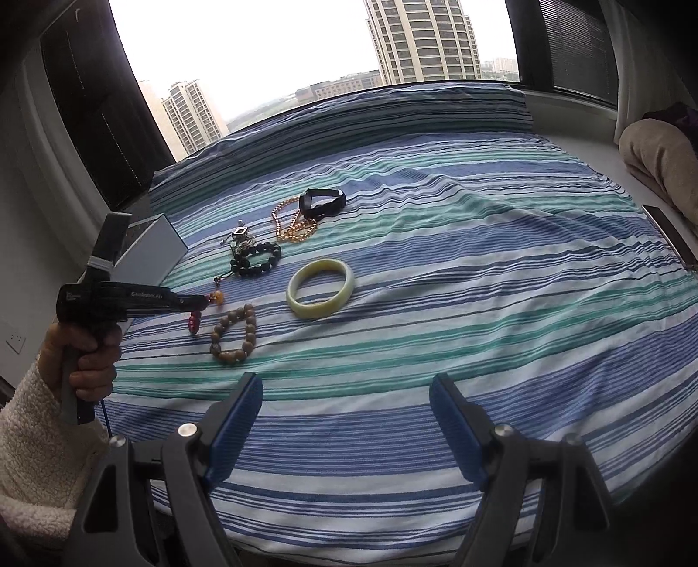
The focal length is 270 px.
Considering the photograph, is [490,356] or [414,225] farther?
[414,225]

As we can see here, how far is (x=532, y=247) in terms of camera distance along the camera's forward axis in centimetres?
25.2

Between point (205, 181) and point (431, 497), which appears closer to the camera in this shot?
point (431, 497)

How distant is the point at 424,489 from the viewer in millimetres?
144

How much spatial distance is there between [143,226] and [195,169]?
31.1 cm

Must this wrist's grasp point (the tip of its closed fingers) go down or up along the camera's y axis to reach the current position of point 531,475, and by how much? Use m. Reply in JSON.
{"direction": "down", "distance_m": 0.020}

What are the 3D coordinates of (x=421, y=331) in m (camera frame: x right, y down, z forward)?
(0.067, 0.027, 0.231)

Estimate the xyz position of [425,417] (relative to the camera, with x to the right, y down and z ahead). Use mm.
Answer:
(60, 87, 180)

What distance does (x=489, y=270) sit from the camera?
25.1 cm

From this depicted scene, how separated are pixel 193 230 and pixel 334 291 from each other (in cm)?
46.8

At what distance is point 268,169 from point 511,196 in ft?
1.964

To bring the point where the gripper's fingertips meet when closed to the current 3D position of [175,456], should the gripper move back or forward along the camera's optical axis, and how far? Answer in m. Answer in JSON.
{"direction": "back", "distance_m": 0.071}

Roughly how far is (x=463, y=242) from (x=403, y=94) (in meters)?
0.510

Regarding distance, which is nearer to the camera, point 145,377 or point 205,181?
point 145,377

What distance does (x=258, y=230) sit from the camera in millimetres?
439

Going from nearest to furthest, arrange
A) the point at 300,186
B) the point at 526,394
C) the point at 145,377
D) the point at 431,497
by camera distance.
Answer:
the point at 431,497 → the point at 526,394 → the point at 145,377 → the point at 300,186

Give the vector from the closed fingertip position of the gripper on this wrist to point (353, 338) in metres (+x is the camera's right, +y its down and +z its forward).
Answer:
(0.006, -0.002, 0.116)

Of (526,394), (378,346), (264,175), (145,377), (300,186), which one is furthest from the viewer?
(264,175)

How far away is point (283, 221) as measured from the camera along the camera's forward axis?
43.0 cm

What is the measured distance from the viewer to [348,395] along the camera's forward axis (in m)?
0.210

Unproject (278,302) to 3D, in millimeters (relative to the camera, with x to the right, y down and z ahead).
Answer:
(-77, 2, 304)

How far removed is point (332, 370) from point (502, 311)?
0.165 metres

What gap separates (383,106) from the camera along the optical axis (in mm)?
535

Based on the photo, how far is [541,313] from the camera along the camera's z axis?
0.200 m

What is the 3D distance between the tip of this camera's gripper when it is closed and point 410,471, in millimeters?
98

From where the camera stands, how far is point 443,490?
0.140 meters

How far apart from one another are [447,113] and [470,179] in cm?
31.3
